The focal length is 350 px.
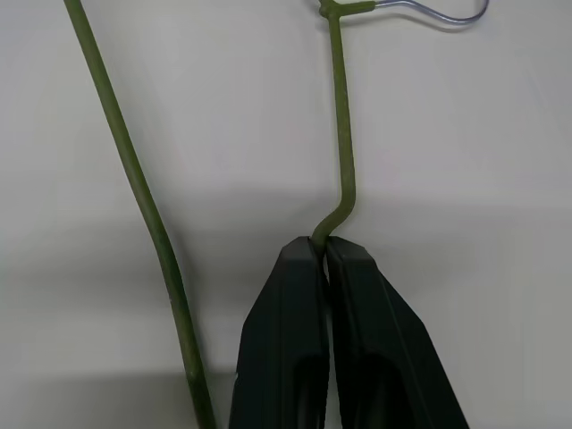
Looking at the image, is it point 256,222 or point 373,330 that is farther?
point 256,222

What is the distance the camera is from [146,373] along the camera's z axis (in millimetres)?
84

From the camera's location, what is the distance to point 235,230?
9.7 cm

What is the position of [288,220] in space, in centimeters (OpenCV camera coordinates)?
(0.2, 0.2, 10.0)

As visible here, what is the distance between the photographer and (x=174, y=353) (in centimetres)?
8.6

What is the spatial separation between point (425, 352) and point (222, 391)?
0.164 feet

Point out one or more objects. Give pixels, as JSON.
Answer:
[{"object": "wire hanger", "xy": [344, 133]}]

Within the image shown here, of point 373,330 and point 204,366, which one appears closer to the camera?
point 373,330

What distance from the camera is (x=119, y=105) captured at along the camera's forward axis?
0.095 metres

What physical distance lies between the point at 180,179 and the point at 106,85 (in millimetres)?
30

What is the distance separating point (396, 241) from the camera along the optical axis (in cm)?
10.2

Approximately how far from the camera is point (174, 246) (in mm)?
93

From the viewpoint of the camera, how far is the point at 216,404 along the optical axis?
8.5 cm

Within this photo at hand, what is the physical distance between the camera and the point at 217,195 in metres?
0.099

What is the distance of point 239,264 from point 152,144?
0.134ft

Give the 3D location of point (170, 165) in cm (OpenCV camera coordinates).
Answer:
(-3.1, -1.3, 9.7)

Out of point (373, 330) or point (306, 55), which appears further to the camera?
point (306, 55)

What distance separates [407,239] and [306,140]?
0.136 ft
